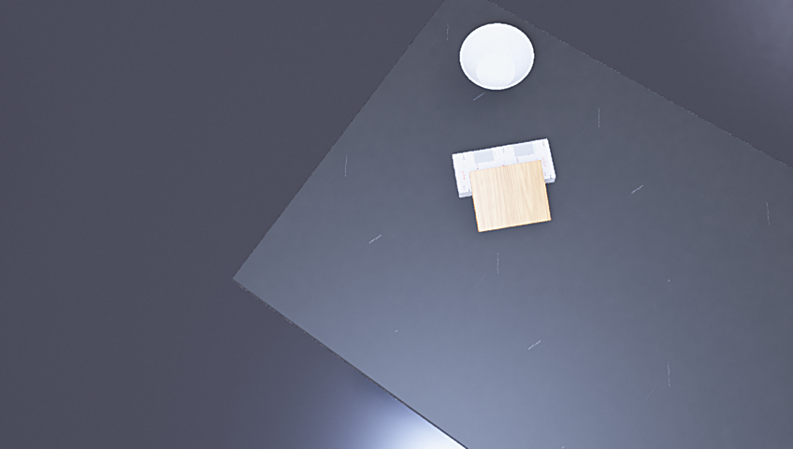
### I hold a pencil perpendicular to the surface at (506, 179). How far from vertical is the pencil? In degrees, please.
20

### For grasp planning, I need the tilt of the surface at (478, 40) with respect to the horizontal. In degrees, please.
64

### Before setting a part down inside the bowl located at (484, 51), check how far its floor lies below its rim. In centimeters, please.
3.9

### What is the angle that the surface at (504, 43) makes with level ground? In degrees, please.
62

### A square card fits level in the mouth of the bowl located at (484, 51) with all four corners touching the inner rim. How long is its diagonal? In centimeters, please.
8.9

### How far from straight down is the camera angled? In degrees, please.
18

